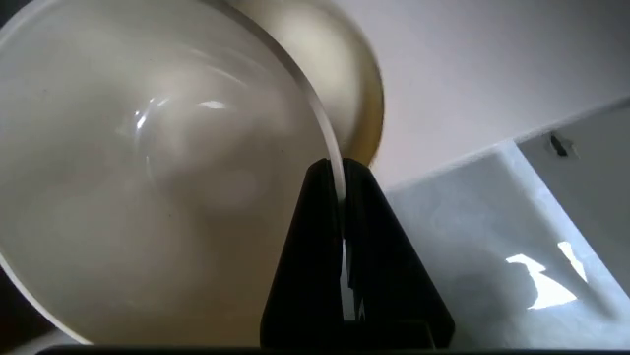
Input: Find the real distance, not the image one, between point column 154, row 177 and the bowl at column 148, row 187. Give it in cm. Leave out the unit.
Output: 0.7
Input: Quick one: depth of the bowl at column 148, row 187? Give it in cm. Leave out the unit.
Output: 17.9
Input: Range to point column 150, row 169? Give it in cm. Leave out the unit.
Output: 18.1
